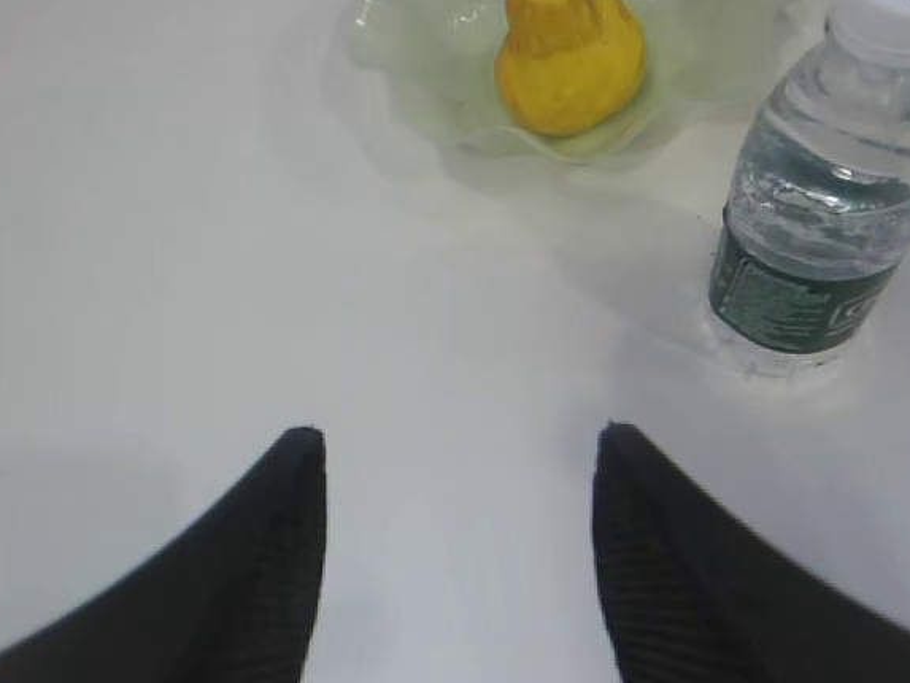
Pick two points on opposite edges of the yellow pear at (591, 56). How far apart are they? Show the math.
Actual size ≈ 7.0 cm
Endpoints: (503, 41), (646, 66)
Apparent size = √((646 - 503)² + (66 - 41)²) = 145 px
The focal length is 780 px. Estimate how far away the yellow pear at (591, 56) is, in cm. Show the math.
Distance from the camera = focal length × actual size / apparent size = 780 × 7.0 / 145 = 37.7 cm
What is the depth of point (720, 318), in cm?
31.4
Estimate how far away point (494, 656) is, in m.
0.29
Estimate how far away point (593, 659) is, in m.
0.28
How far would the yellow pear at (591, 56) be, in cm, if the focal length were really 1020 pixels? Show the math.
Distance from the camera = focal length × actual size / apparent size = 1020 × 7.0 / 145 = 49.2 cm
